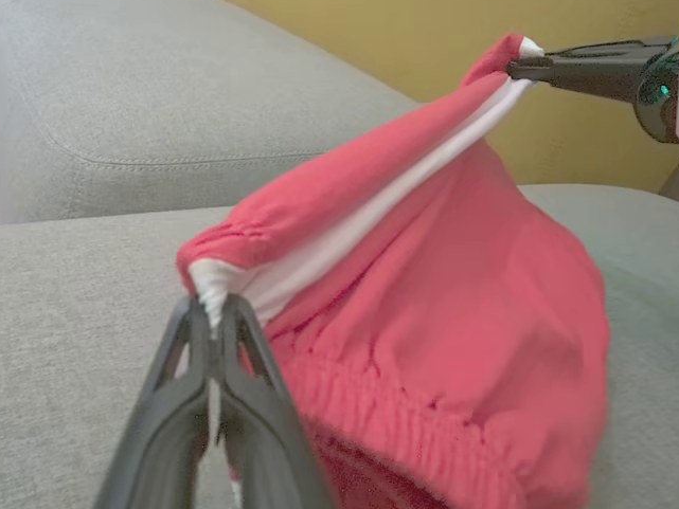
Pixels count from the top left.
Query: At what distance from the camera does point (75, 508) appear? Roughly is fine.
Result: The z-distance from the camera to point (75, 508) is 0.14 m.
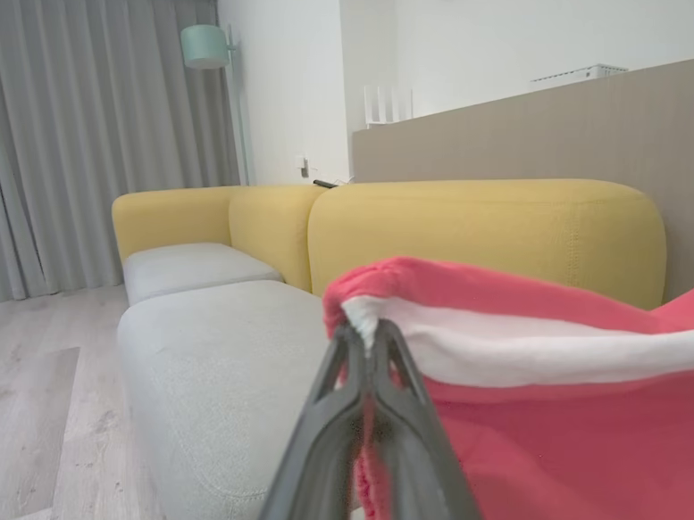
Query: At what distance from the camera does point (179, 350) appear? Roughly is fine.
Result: The z-distance from the camera to point (179, 350) is 0.95 m.
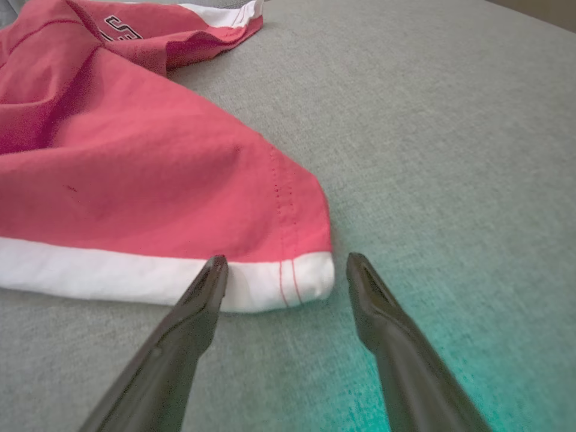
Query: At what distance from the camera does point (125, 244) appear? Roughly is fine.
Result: The z-distance from the camera to point (125, 244) is 0.11 m.
